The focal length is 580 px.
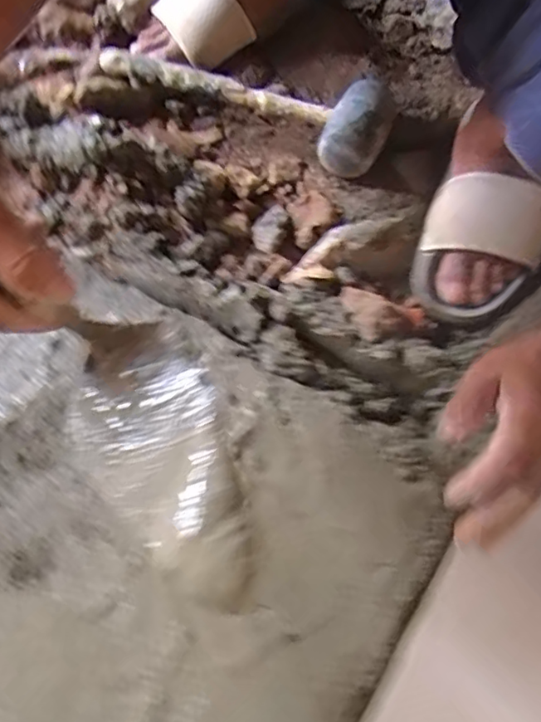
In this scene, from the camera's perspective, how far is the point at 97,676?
0.412 metres

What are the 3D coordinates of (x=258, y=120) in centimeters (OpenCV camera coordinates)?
(-1.3, -25.8, 61.7)

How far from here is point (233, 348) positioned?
1.648 feet

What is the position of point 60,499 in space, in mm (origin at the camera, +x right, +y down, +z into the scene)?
(-168, 110, 456)

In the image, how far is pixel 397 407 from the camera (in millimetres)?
520

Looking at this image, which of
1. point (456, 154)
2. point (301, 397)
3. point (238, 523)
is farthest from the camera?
point (456, 154)

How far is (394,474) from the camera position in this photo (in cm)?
46.2

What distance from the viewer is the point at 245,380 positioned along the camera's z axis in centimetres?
48.7

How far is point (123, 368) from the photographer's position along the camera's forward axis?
0.322 metres

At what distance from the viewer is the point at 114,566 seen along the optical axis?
440 millimetres

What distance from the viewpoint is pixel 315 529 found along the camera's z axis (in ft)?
1.465

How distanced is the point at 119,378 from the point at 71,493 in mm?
183

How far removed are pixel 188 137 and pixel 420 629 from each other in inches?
20.02

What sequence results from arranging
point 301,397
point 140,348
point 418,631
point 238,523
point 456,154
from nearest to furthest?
point 238,523 → point 140,348 → point 418,631 → point 301,397 → point 456,154

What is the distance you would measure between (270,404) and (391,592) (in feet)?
0.552

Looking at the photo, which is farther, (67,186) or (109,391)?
(67,186)

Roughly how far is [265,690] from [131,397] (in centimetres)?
24.5

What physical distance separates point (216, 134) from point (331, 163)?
0.135 meters

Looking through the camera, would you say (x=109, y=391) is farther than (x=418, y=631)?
No

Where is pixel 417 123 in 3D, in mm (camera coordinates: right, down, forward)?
(157, -253, 617)

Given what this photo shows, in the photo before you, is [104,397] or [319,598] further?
[319,598]

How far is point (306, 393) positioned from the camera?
0.486 metres

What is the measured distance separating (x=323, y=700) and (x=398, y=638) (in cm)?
6.9
